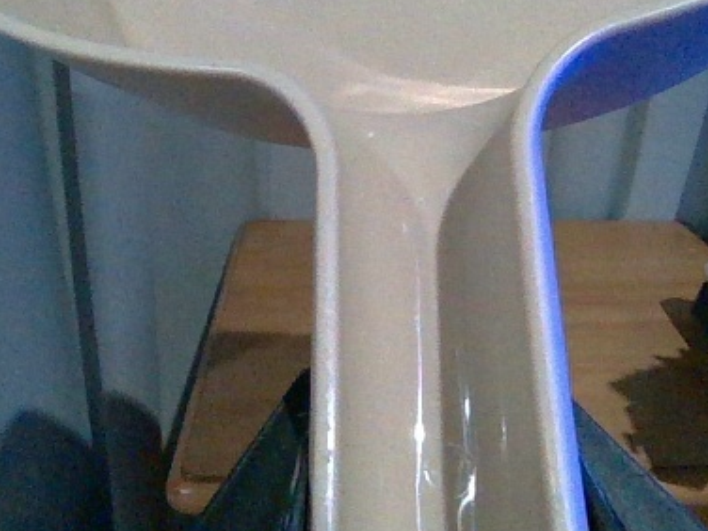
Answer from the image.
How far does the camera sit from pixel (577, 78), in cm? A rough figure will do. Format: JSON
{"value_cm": 9}

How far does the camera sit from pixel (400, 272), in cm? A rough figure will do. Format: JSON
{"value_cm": 10}

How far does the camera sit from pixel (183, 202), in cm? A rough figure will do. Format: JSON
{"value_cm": 77}

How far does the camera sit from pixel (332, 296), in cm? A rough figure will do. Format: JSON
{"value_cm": 8}

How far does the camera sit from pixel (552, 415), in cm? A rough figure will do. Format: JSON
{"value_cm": 7}

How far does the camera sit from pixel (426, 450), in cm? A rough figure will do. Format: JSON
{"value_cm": 9}

